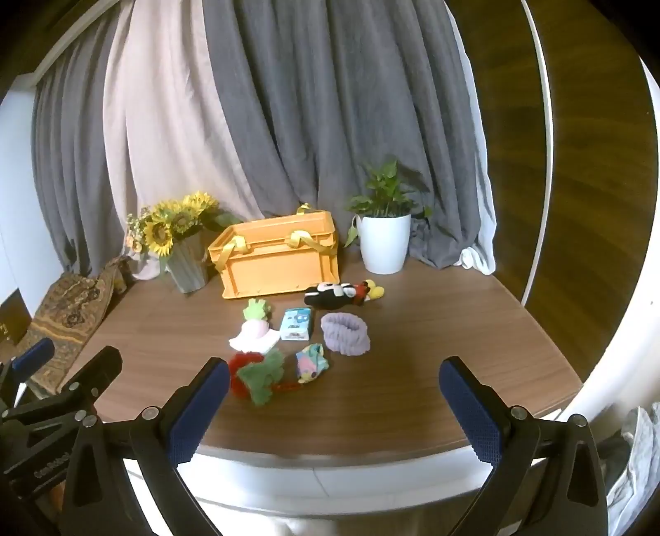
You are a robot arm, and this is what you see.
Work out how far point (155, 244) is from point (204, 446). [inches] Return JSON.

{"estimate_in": 18.8}

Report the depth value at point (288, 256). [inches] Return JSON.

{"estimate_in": 22.0}

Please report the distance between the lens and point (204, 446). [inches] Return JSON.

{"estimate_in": 10.7}

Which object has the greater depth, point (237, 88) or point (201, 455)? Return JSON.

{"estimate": "point (237, 88)"}

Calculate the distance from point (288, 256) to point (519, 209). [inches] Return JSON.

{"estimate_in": 21.2}

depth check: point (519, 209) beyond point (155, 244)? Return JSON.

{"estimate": false}

